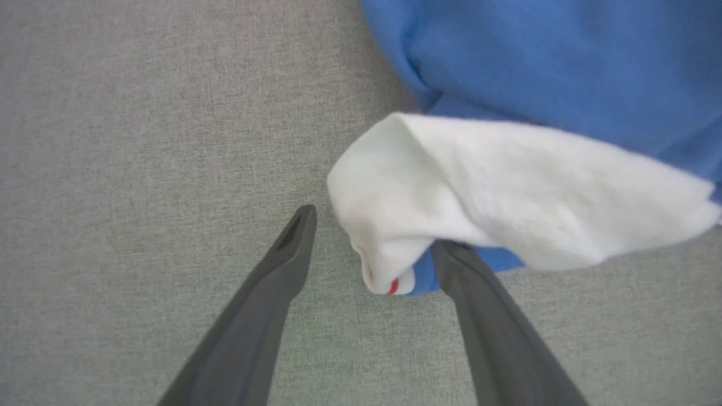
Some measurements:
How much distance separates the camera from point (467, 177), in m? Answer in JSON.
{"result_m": 0.075}
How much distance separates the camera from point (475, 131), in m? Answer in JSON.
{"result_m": 0.075}
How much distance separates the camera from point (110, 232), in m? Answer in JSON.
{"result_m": 0.129}
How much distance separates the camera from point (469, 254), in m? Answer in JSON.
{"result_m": 0.083}
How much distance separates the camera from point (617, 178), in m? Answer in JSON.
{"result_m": 0.066}
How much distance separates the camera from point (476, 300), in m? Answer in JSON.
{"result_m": 0.071}
